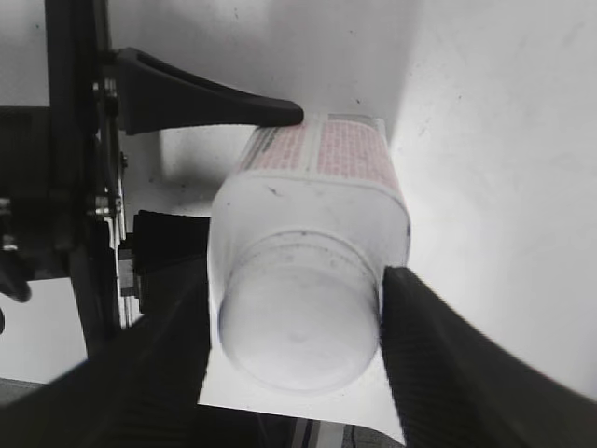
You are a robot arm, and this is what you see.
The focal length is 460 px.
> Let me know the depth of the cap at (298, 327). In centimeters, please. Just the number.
10.4
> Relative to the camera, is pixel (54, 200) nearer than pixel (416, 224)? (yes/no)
yes
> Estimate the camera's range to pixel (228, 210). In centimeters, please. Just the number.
12.4
